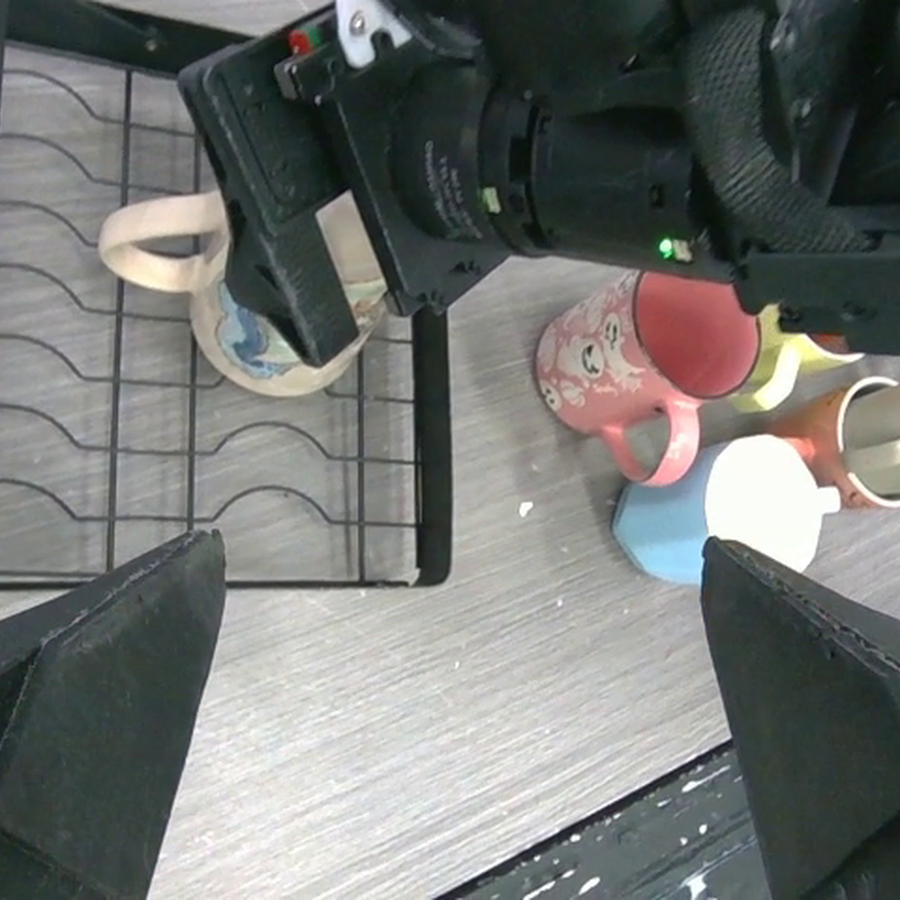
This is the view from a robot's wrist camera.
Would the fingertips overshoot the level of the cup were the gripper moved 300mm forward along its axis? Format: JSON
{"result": true}
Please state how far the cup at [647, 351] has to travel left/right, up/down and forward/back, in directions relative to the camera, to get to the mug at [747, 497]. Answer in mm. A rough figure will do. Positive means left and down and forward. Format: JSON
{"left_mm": -55, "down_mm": 79, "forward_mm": 5}
